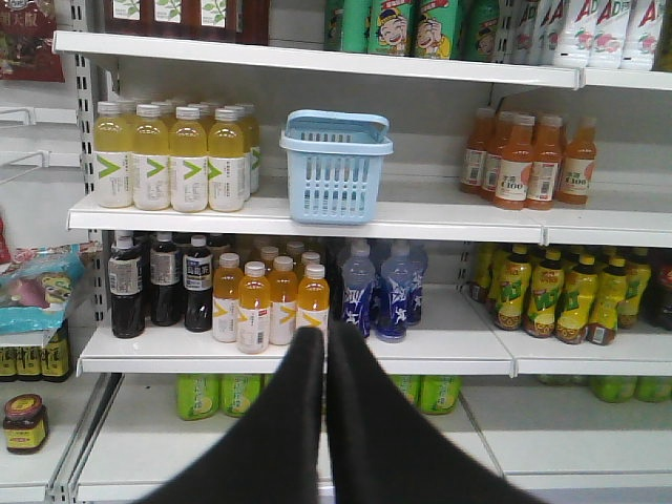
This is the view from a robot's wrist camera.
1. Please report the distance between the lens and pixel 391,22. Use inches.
32.7
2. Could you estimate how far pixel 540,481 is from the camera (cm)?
101.4
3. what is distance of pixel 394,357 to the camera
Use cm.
98.2
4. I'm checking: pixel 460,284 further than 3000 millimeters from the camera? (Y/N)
N.
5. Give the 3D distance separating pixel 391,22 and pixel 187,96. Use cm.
58.4
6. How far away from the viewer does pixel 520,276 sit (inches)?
41.4
